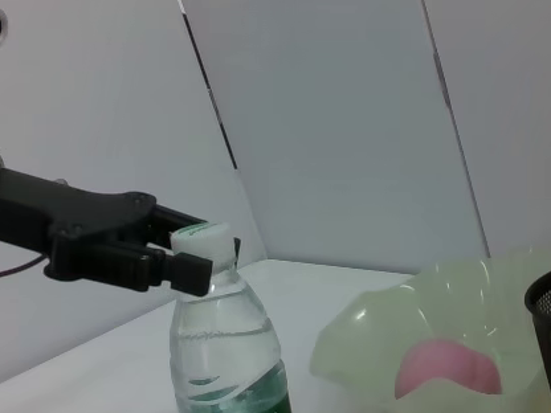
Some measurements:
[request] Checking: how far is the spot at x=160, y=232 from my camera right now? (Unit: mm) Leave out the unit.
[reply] 446
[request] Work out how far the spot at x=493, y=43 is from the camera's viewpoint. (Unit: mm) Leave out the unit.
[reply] 626
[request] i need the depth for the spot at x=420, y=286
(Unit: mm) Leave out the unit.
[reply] 621
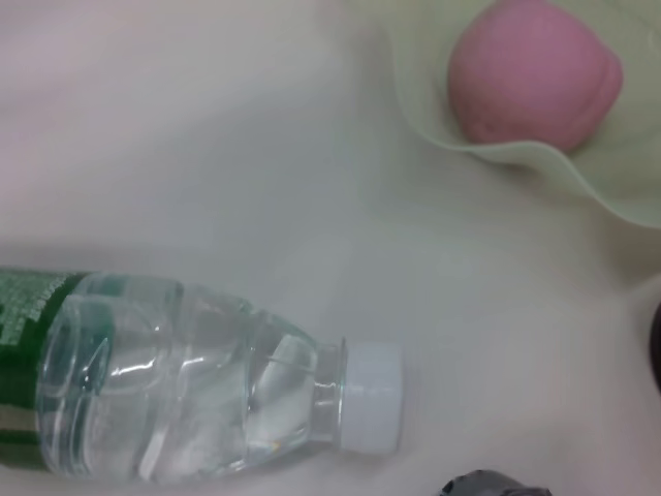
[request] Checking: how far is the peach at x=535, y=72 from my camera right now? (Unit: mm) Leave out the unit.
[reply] 222
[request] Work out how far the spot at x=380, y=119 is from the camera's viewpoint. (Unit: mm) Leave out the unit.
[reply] 276
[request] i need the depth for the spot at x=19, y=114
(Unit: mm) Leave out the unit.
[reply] 281
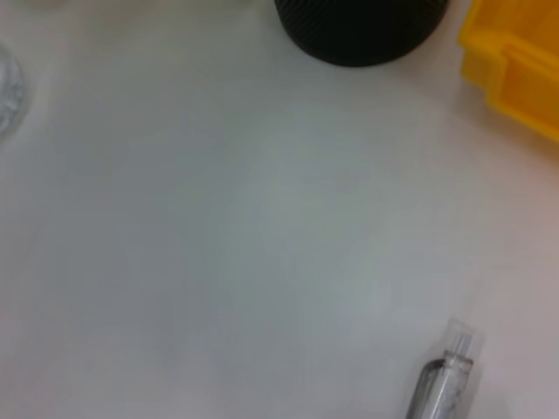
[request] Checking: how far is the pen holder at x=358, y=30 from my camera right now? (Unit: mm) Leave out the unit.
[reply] 208
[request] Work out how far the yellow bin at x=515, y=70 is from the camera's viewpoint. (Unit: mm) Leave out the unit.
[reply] 168
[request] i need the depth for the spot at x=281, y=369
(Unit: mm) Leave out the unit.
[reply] 212
